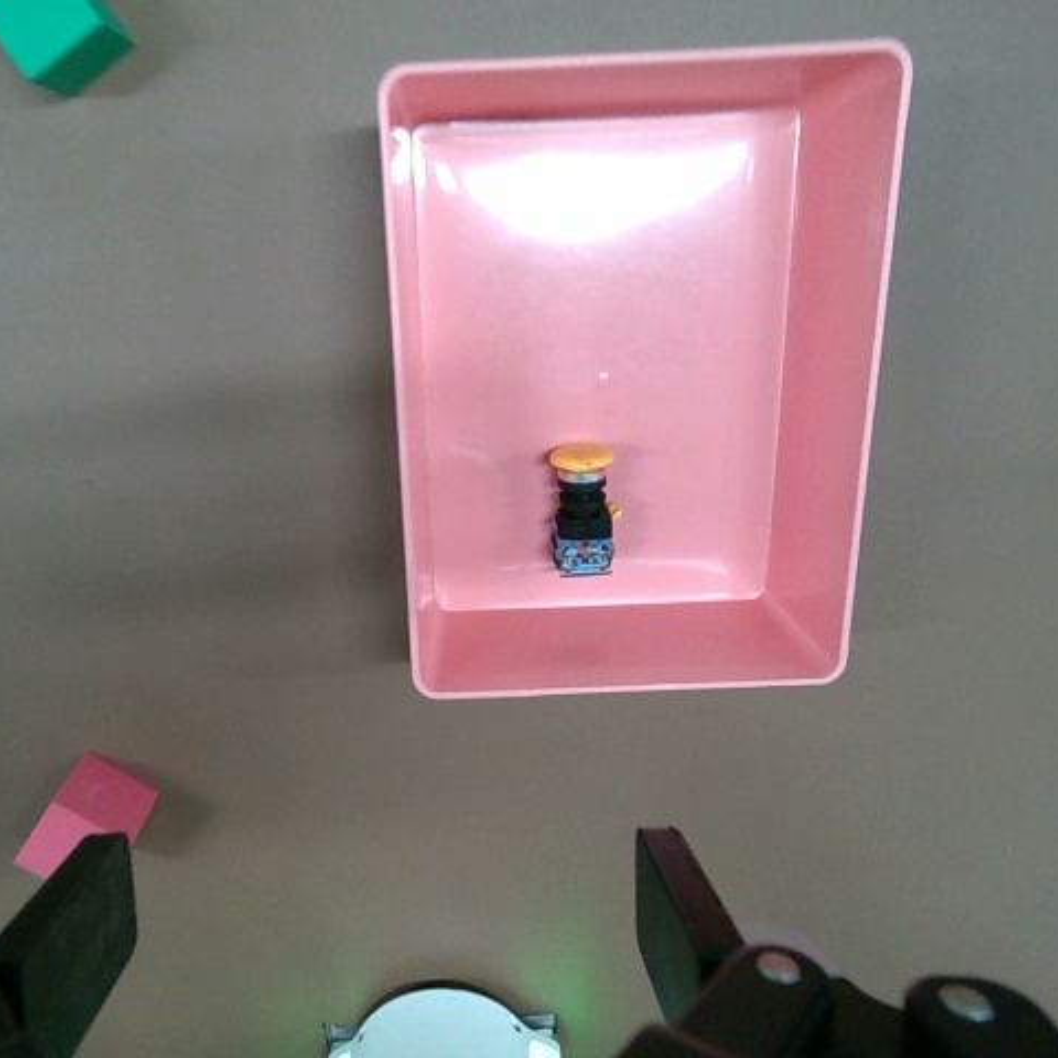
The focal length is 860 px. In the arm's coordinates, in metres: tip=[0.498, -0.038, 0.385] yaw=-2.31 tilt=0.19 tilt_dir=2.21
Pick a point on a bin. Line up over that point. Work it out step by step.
Bin: at (404, 441)
Where the gripper would land: (440, 441)
Gap right in the picture ≈ -0.015 m
Gap up in the picture ≈ 0.020 m
Picture right, in the arm's axes = (cos(yaw), sin(yaw)) = (cos(-2.31), sin(-2.31)) = (-0.674, -0.739)
Picture up, in the arm's axes = (-sin(yaw), cos(yaw)) = (0.739, -0.674)
Move = gap right × picture right + gap up × picture up = -0.015 × (-0.674, -0.739) + 0.020 × (0.739, -0.674) = (0.025, -0.002) m
New position = tip + move = (0.498, -0.038) + (0.025, -0.002) = (0.523, -0.040) m
Distance to move = √(0.025² + (-0.002)²) = 0.025 m
Lined up before moving (within 0.02 m)? 0.025 ≥ 0.02, so no
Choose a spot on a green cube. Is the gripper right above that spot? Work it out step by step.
Green cube: at (56, 38)
Where the gripper would land: (440, 441)
Gap right in the picture ≈ -0.189 m
Gap up in the picture ≈ 0.218 m
Picture right, in the arm's axes = (cos(yaw), sin(yaw)) = (cos(-2.31), sin(-2.31)) = (-0.674, -0.739)
Picture up, in the arm's axes = (-sin(yaw), cos(yaw)) = (0.739, -0.674)
Move = gap right × picture right + gap up × picture up = -0.189 × (-0.674, -0.739) + 0.218 × (0.739, -0.674) = (0.288, -0.007) m
New position = tip + move = (0.498, -0.038) + (0.288, -0.007) = (0.786, -0.045) m
Distance to move = √(0.288² + (-0.007)²) = 0.288 m
Lined up (within 0.02 m)? 0.288 ≥ 0.02, so no
